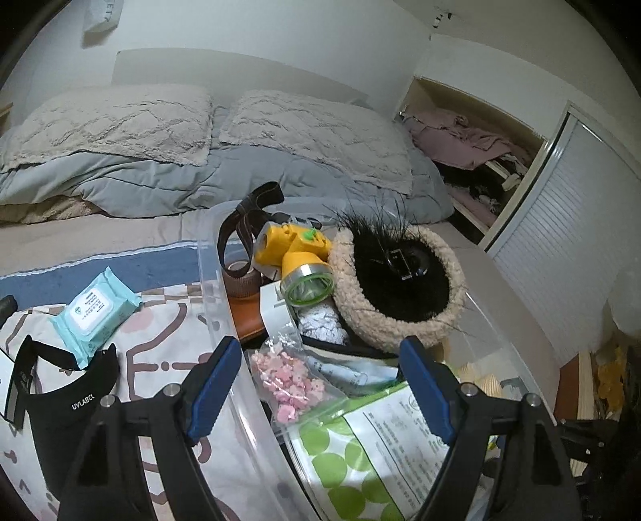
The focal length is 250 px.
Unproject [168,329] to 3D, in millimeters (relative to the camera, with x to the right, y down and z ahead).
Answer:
(-210, 78, 293)

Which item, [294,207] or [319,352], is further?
[294,207]

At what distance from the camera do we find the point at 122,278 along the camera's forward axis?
0.31 metres

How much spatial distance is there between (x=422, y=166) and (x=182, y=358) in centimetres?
97.7

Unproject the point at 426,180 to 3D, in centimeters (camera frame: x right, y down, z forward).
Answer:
(41.9, -36.2, 83.9)

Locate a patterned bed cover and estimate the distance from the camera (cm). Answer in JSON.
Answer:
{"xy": [160, 340], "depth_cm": 27.8}

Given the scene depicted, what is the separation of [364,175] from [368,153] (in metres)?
0.08

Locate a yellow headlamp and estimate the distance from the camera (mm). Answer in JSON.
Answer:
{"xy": [298, 256], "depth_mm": 214}

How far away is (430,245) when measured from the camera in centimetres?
24.7

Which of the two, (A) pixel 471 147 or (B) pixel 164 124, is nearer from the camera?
(B) pixel 164 124

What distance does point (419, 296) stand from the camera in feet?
0.72

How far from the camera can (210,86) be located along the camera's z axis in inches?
25.72

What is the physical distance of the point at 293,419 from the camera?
0.468 ft

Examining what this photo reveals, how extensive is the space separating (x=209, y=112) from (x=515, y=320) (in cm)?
114.0

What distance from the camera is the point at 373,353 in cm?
21.3

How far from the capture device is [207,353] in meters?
0.30

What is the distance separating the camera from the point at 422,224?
87.0cm

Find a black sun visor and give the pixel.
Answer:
(66, 404)

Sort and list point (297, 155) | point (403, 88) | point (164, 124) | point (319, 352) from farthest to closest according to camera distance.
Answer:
point (403, 88)
point (297, 155)
point (164, 124)
point (319, 352)

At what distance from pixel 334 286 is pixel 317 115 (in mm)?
675
